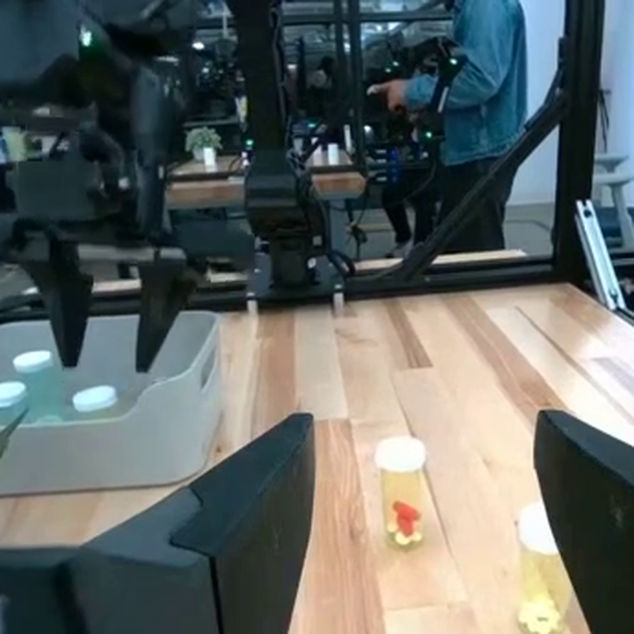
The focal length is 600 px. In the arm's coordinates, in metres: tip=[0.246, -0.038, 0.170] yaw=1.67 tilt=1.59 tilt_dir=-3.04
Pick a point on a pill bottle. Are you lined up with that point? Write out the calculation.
Pill bottle: at (545, 601)
Going straight down, the gripper lands: below the picture
Offset right in the picture: about 0.066 m
Offset up in the picture: about 0.136 m
Picture right, in the arm's axes = (cos(yaw), sin(yaw)) = (cos(1.67), sin(1.67)) = (-0.099, 0.995)
Picture up, in the arm's axes = (-sin(yaw), cos(yaw)) = (-0.995, -0.099)
Move = offset right * picture right + offset up * picture up = 0.066 * (-0.099, 0.995) + 0.136 * (-0.995, -0.099) = (-0.142, 0.052) m
New position = tip + move = (0.246, -0.038) + (-0.142, 0.052) = (0.104, 0.014) m
Length of the move = sqrt((-0.142)^2 + 0.052^2) = 0.151 m
Lined up (within 0.02 m)? 0.151 >= 0.02, so no
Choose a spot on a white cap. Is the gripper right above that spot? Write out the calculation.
White cap: at (402, 449)
Going straight down, the gripper lands: below the picture
Offset right in the picture: about -0.001 m
Offset up in the picture: about 0.190 m
Picture right, in the arm's axes = (cos(yaw), sin(yaw)) = (cos(1.67), sin(1.67)) = (-0.099, 0.995)
Picture up, in the arm's axes = (-sin(yaw), cos(yaw)) = (-0.995, -0.099)
Move = offset right * picture right + offset up * picture up = -0.001 * (-0.099, 0.995) + 0.190 * (-0.995, -0.099) = (-0.189, -0.020) m
New position = tip + move = (0.246, -0.038) + (-0.189, -0.020) = (0.057, -0.058) m
Length of the move = sqrt((-0.189)^2 + (-0.020)^2) = 0.190 m
Lined up (within 0.02 m)? 0.190 >= 0.02, so no
